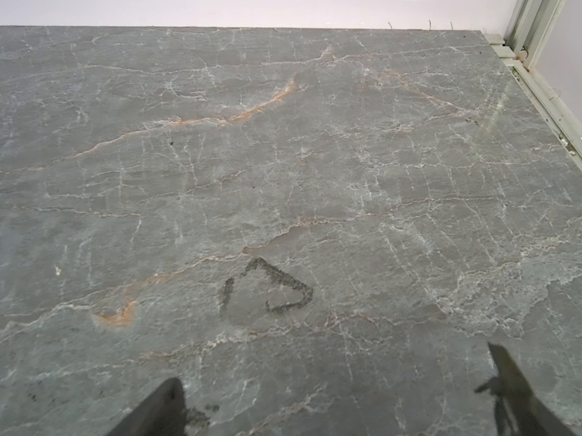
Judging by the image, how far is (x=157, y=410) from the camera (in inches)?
3.43

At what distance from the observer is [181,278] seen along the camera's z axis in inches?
8.21

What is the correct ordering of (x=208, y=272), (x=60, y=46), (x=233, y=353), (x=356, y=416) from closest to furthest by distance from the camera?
(x=356, y=416) → (x=233, y=353) → (x=208, y=272) → (x=60, y=46)

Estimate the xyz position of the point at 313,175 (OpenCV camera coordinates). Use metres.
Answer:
(0.017, -0.028, 0.249)

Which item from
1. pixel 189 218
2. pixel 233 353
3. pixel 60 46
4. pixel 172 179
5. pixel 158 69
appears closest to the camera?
pixel 233 353

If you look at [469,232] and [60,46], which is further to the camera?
[60,46]

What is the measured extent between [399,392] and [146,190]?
0.191m

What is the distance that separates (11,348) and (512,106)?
1.216 ft

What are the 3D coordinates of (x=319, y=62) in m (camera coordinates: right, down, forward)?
(0.029, -0.142, 0.337)

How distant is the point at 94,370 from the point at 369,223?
0.158 m

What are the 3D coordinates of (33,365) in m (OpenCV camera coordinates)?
(-0.117, 0.063, 0.188)

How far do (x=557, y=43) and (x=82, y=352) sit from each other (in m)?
0.475

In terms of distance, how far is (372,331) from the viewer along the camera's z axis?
18.3 centimetres

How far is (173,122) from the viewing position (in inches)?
11.42

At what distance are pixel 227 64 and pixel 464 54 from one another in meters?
0.239

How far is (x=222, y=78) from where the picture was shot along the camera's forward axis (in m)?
0.326

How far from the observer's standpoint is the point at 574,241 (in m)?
0.204

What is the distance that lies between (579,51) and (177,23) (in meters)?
0.418

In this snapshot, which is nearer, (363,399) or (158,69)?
(363,399)

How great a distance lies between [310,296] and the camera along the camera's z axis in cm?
19.7

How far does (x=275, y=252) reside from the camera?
215 millimetres

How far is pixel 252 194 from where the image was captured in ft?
0.796

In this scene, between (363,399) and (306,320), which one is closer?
(363,399)
